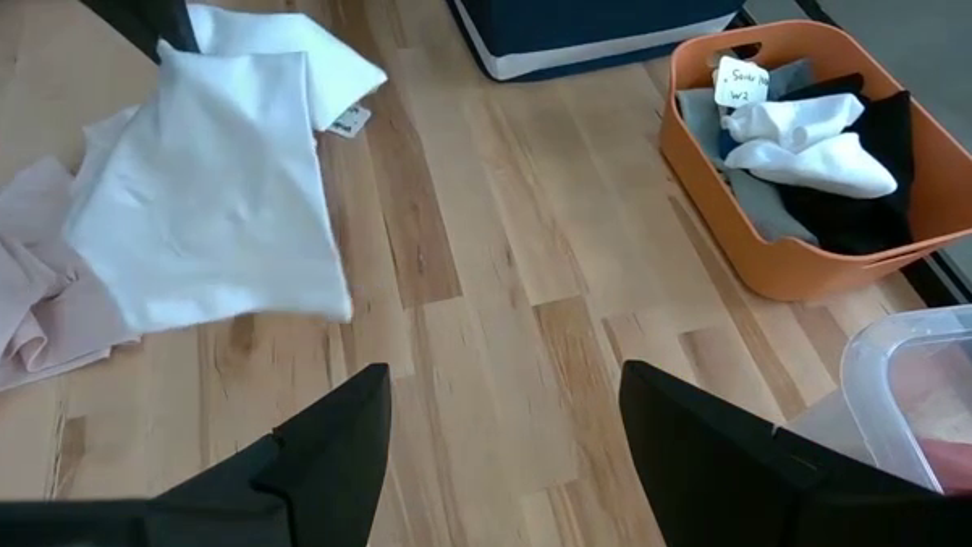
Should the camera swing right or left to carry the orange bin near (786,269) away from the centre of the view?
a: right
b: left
b
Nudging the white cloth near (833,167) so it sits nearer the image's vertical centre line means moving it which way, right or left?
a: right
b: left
b
